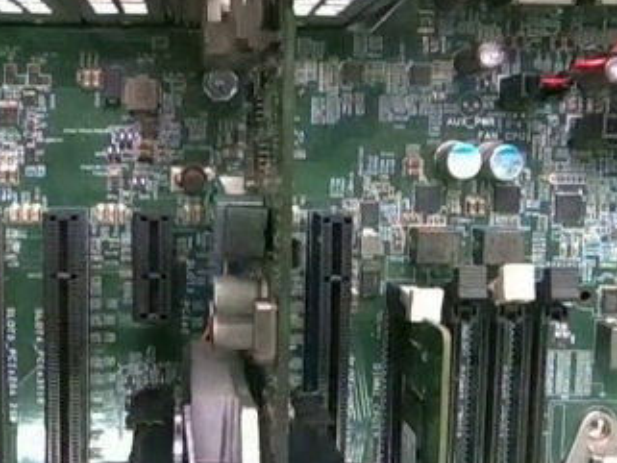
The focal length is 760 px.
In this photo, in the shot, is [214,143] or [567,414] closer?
[214,143]

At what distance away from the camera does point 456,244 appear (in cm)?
18.1

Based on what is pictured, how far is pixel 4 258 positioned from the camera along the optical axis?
16.9 centimetres

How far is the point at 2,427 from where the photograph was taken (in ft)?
0.565

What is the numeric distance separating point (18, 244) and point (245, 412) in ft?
0.250

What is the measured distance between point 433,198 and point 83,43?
0.089 m

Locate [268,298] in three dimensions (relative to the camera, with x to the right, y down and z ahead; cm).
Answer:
(-0.7, 1.1, 13.0)

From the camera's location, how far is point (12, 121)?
165mm

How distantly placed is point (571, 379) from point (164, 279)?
10.1 centimetres

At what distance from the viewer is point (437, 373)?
160 millimetres

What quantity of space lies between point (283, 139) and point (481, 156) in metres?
0.070

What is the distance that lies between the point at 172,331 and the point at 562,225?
0.095 m

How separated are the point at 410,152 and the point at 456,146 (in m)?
0.011

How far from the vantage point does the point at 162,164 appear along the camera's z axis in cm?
17.3

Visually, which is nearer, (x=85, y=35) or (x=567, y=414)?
(x=85, y=35)

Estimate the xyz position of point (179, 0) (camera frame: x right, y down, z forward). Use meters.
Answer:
(-0.025, -0.044, 0.142)

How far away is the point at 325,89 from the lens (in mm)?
177

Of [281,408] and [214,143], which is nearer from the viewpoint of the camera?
[281,408]

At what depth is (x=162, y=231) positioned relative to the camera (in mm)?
169

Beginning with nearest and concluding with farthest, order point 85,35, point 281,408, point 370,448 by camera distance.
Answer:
point 281,408 < point 85,35 < point 370,448

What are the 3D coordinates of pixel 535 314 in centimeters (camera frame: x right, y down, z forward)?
(5.0, 1.8, 18.2)

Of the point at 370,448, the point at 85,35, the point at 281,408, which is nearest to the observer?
the point at 281,408

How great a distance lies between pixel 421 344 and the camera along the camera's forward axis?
16.8 centimetres
